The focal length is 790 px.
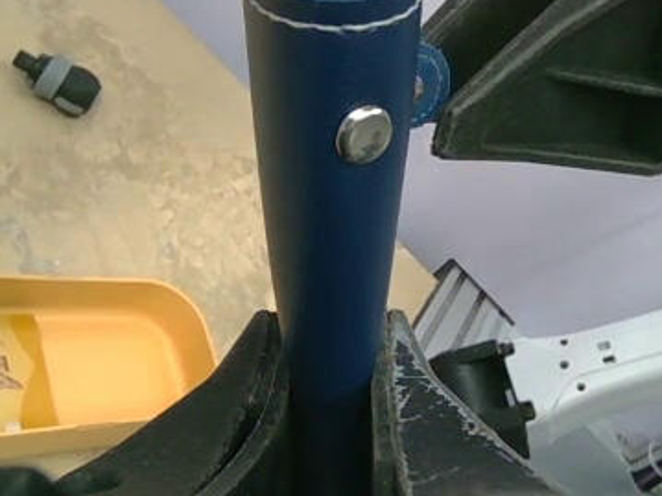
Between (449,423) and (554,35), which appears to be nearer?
(449,423)

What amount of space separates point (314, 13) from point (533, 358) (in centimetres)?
48.9

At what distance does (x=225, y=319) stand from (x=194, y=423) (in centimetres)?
54.8

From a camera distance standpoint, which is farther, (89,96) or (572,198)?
(572,198)

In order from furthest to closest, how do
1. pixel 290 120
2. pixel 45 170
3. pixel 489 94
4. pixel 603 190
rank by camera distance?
pixel 603 190, pixel 45 170, pixel 489 94, pixel 290 120

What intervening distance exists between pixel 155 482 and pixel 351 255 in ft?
0.111

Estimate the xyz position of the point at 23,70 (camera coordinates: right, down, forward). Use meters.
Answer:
(-0.243, -0.141, 0.634)

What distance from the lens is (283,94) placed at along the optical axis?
83 mm

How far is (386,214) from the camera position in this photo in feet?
0.307

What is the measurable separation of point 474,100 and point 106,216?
1.569 feet

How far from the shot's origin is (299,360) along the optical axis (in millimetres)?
105

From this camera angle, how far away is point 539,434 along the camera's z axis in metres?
0.523

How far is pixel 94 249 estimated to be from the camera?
59.6 cm

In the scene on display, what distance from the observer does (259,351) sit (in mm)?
113

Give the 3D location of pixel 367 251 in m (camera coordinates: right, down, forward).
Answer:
(0.005, 0.000, 0.095)

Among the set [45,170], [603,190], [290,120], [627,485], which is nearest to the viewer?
[290,120]

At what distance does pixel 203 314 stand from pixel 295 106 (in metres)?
0.554

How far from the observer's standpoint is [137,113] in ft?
2.331

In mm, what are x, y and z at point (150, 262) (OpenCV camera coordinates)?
(-138, 10, 621)

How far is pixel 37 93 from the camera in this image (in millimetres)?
636

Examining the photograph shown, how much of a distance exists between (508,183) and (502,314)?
0.505 ft

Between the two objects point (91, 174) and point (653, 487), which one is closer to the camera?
point (91, 174)

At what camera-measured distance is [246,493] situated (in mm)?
69
